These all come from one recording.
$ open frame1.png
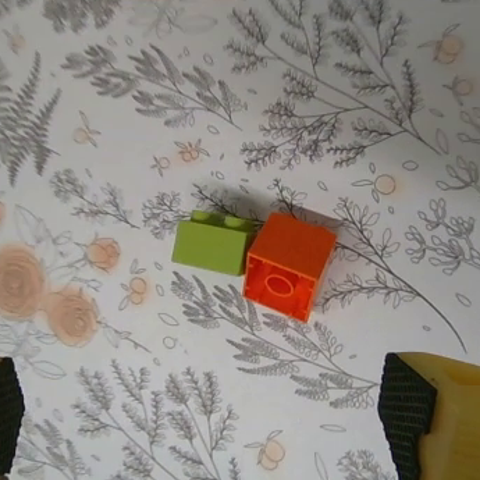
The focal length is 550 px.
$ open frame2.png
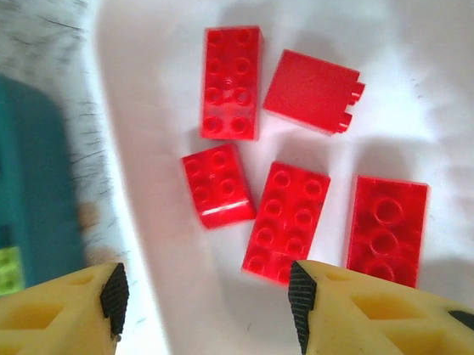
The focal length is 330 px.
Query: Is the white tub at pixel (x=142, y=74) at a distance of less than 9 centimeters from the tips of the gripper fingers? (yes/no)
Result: No
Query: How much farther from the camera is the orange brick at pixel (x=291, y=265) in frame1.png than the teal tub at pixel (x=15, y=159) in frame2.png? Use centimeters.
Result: 4.7 centimeters
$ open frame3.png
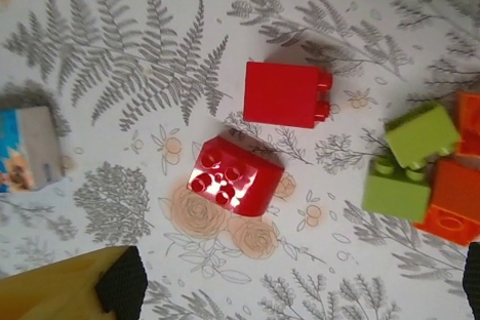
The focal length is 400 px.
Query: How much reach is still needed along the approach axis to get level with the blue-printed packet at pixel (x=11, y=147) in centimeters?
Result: Approx. 14.4 centimeters
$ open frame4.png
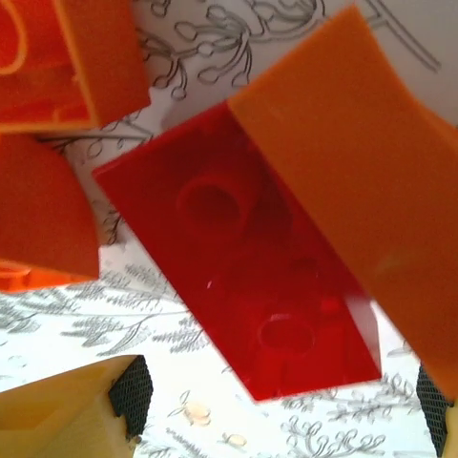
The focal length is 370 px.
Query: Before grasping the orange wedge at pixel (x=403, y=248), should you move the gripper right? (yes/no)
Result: Yes
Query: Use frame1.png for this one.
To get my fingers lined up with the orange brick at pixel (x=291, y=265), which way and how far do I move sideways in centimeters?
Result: Right 4.0 centimeters
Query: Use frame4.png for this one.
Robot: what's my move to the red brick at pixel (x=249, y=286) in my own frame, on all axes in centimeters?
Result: Left 0.7 centimeters / up 3.0 centimeters / back 0.8 centimeters
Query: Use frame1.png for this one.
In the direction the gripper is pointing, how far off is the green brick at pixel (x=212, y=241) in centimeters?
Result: Approx. 13.2 centimeters
